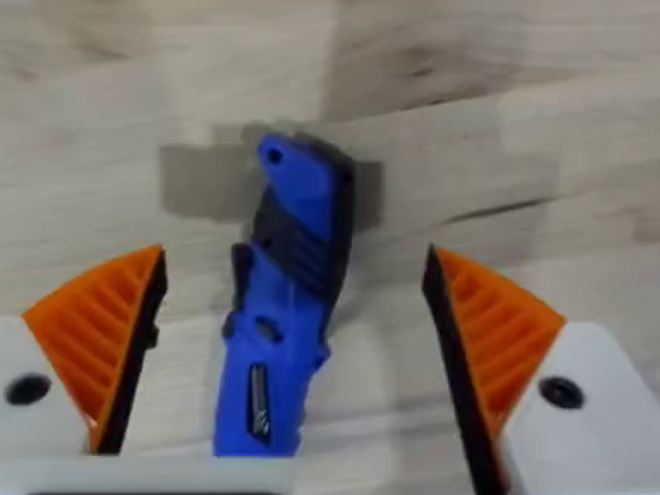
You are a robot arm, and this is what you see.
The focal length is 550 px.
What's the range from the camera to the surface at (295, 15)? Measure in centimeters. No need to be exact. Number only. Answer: 23
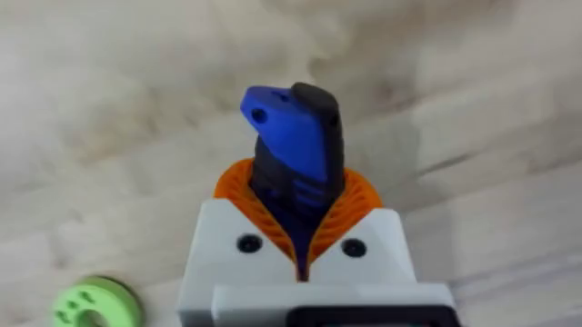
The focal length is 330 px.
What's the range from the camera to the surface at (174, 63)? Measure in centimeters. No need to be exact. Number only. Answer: 29
